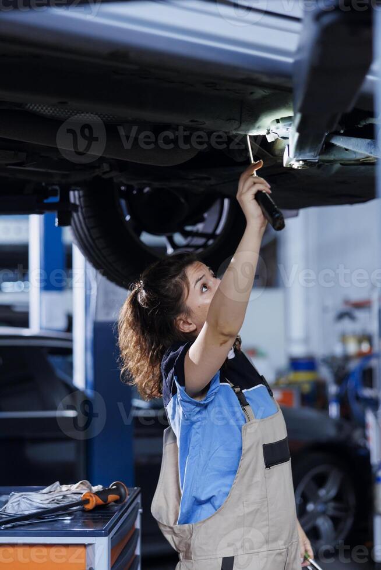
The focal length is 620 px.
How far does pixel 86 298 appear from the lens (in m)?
3.27

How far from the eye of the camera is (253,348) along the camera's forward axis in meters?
11.0

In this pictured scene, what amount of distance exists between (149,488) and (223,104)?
249 centimetres

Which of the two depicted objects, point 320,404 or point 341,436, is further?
point 320,404

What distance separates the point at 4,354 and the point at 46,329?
6.57 feet

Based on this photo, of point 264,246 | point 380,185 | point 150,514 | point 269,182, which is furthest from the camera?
point 264,246

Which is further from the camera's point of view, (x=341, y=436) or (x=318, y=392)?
(x=318, y=392)

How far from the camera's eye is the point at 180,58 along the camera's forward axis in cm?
113

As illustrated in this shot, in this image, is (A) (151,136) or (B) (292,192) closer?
(A) (151,136)

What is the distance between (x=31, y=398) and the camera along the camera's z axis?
3311 millimetres

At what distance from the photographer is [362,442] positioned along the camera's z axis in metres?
3.86

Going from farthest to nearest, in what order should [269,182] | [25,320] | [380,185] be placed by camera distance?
[25,320] → [269,182] → [380,185]

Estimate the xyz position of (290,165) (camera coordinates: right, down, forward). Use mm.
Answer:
(239, -284, 1474)

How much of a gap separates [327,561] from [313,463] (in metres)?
0.54

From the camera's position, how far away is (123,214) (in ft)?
8.00

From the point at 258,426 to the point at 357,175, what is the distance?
0.94 meters

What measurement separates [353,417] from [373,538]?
130 inches

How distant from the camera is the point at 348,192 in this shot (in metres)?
2.26

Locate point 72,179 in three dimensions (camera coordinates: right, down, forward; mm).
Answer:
(-405, -363, 2129)

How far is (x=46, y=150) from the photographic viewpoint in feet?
6.03

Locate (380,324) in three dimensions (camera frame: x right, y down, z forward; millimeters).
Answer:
(1267, 263, 4145)

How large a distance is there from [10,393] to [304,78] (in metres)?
2.75

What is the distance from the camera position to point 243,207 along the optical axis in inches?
54.9
